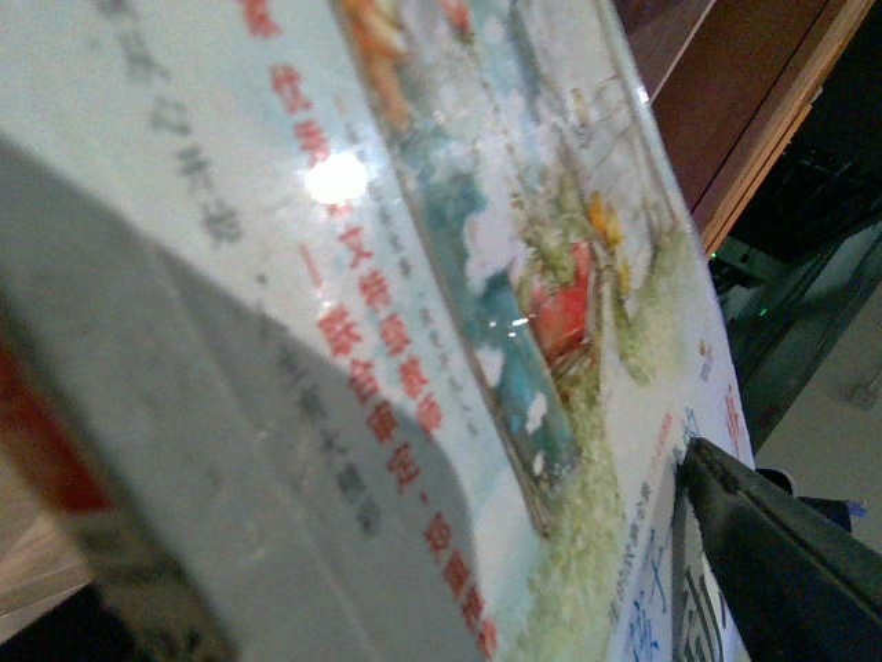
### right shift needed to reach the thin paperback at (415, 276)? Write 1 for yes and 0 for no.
0

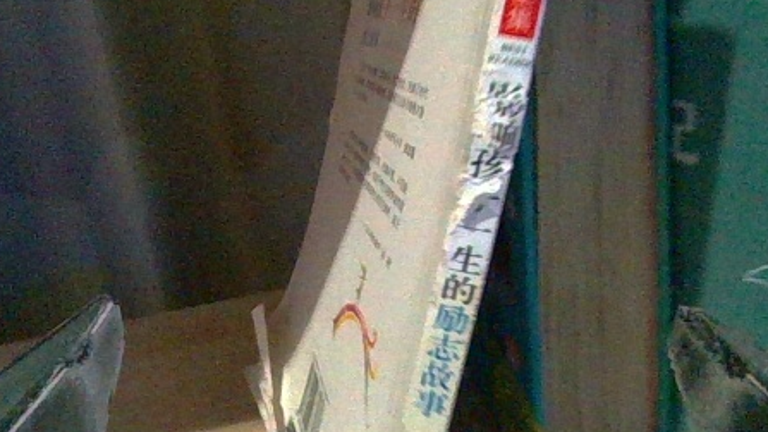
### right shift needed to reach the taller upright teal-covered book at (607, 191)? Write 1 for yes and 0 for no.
1

